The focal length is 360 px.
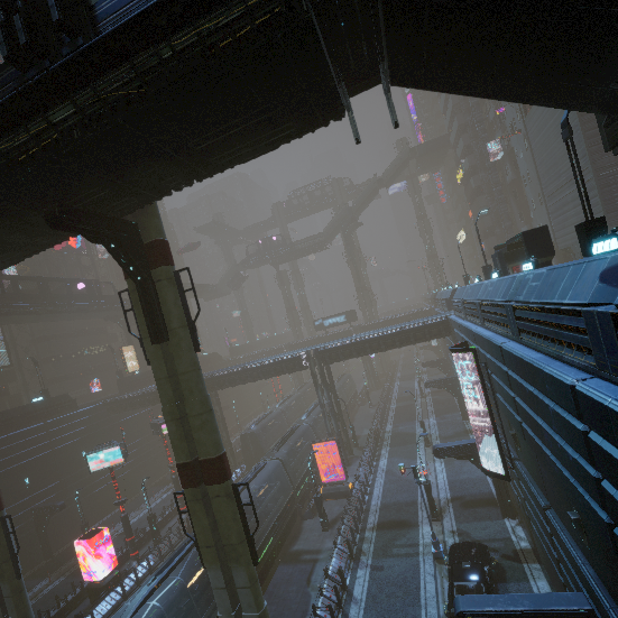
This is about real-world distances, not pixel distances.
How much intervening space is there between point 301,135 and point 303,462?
28.4m

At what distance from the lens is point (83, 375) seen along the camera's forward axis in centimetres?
5347

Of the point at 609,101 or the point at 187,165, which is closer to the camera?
the point at 609,101

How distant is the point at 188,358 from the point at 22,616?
17627 mm

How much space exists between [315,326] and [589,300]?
56352 millimetres

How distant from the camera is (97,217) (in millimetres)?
12719

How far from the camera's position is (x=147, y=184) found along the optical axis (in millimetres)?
11988

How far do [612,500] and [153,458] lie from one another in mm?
50246

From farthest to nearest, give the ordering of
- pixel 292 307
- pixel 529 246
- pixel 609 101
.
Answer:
pixel 292 307
pixel 529 246
pixel 609 101

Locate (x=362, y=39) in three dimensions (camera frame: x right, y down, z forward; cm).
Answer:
(139, -696, 976)

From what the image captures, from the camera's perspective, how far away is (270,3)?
7284 millimetres

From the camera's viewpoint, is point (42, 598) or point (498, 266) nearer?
point (498, 266)

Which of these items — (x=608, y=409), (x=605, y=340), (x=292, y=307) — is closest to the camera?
(x=608, y=409)

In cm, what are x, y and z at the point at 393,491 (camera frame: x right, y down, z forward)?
(658, 1441, 2745)

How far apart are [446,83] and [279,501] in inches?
1016

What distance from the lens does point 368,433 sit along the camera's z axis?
3848cm

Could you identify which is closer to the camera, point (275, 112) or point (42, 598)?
point (275, 112)

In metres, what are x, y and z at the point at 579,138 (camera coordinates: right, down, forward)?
(18.94, -11.86, 26.14)

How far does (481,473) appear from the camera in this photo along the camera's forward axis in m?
26.8

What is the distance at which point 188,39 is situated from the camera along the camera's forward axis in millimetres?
7636

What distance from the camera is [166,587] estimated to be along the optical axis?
52.8 feet

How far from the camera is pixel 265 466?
26.4 meters

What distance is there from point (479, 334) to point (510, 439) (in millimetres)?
5277
